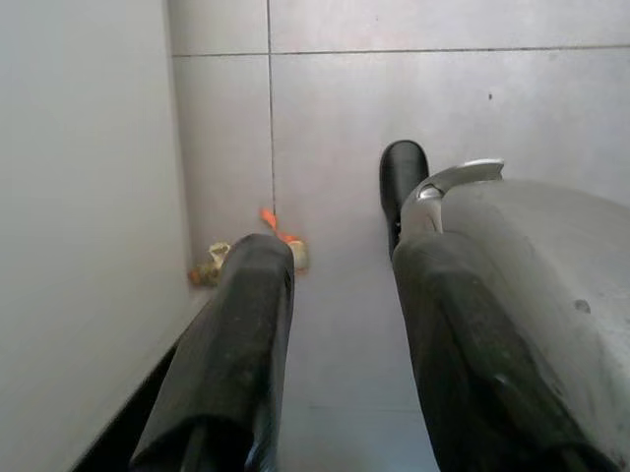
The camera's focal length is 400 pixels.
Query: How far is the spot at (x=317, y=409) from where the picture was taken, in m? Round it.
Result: From the lens, the spot at (x=317, y=409) is about 0.71 m away.
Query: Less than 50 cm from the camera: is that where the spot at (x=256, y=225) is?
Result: nope
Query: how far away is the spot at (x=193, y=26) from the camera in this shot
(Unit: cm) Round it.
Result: The depth of the spot at (x=193, y=26) is 58 cm.
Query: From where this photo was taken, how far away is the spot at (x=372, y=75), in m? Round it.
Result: In camera coordinates, the spot at (x=372, y=75) has a depth of 0.58 m.
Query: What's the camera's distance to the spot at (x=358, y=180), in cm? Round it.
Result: The spot at (x=358, y=180) is at a depth of 61 cm.
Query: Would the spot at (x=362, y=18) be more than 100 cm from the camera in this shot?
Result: nope
